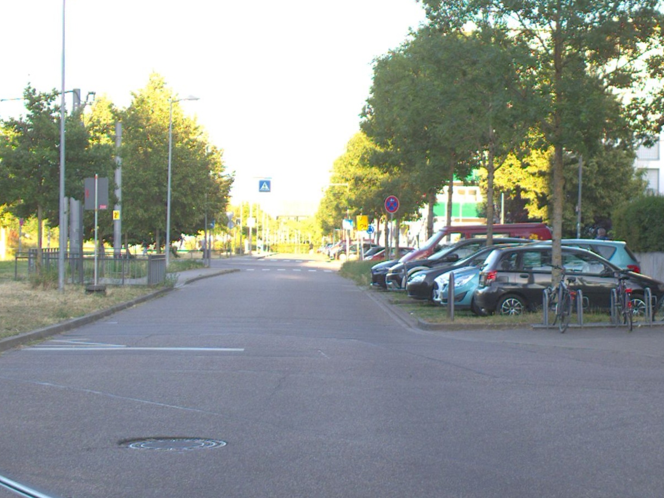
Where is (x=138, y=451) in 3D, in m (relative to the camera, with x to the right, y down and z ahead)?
(-1.36, 1.41, 13.35)

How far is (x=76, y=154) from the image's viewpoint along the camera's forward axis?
161 feet

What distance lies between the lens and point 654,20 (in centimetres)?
3290

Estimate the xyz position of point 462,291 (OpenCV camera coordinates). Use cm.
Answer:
(272, 87, 3952)

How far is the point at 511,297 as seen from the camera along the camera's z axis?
36896 millimetres

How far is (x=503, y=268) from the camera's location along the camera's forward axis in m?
37.1

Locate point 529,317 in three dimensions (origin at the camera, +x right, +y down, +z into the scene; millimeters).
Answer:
(3573, 1225, 34428)

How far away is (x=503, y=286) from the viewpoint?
3690cm

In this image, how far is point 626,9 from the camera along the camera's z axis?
3558 centimetres

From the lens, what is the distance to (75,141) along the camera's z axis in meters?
47.7

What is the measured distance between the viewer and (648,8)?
32.3 meters

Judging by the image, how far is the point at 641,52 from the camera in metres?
33.2
